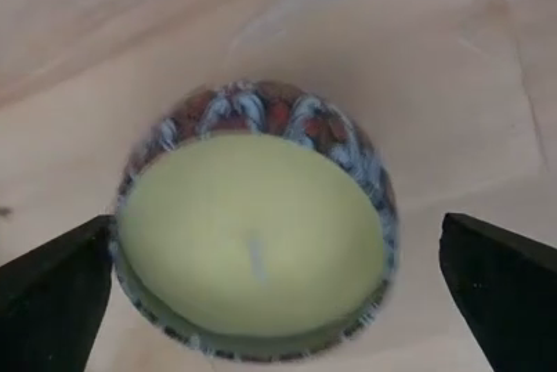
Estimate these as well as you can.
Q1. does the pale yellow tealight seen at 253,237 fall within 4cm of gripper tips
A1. Yes.

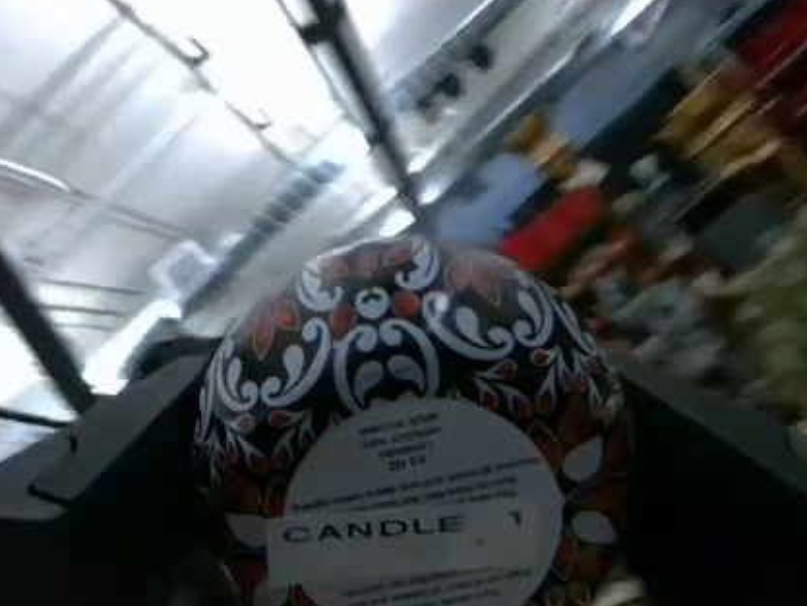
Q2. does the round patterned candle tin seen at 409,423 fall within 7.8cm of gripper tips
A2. Yes.

